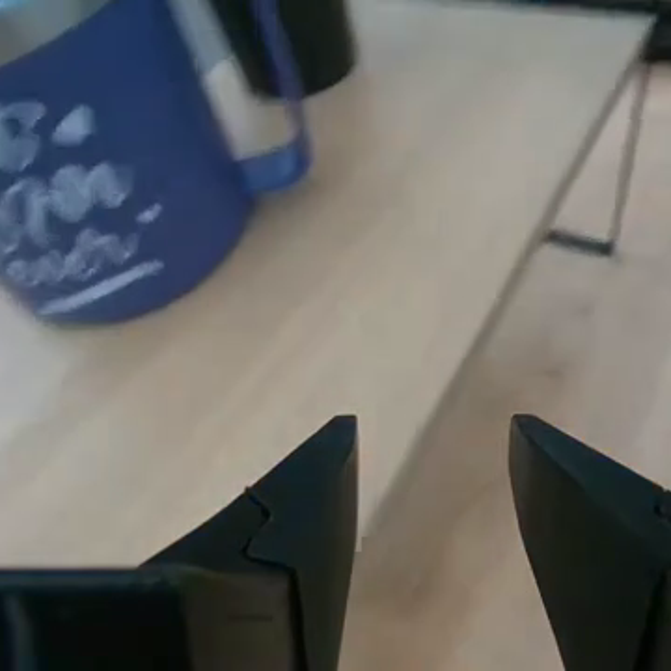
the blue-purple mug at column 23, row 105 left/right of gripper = left
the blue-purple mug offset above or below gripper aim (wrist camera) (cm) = up by 6
